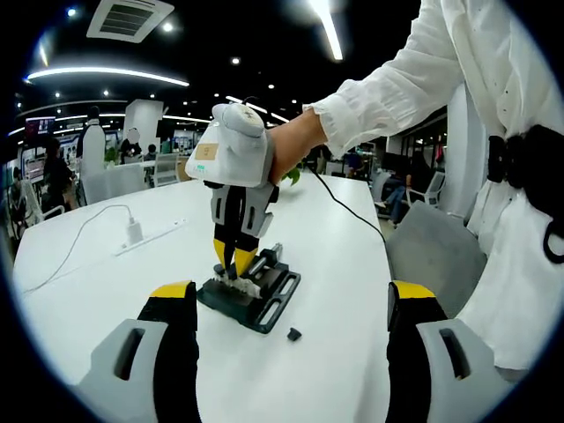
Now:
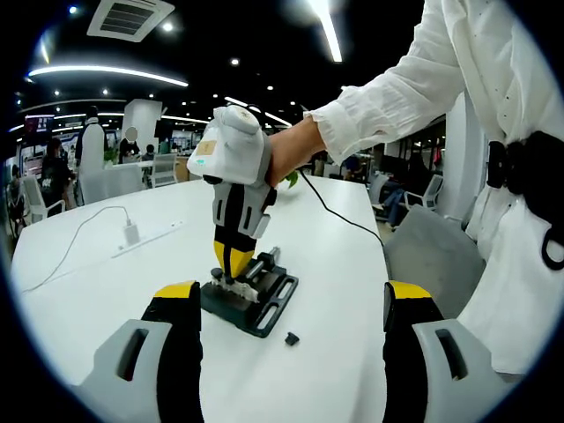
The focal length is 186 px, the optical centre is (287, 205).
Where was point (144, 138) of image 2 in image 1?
[145, 139]
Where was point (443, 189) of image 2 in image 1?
[445, 186]
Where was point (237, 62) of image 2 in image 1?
[238, 61]
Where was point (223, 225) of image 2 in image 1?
[223, 223]
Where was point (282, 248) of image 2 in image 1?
[284, 244]
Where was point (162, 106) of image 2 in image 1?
[163, 106]
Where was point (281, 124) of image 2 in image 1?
[283, 122]
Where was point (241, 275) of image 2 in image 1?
[244, 272]
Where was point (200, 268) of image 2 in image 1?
[203, 266]
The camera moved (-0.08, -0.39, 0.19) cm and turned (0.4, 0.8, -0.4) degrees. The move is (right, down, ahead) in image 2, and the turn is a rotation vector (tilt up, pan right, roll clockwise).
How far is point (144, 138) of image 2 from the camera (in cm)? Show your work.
In image 1: (145, 139)
Lens distortion: too large to triangulate
Estimated depth: about 364.0 cm
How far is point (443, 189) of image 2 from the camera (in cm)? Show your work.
In image 1: (445, 186)
Lens distortion: too large to triangulate
Estimated depth: about 199.0 cm
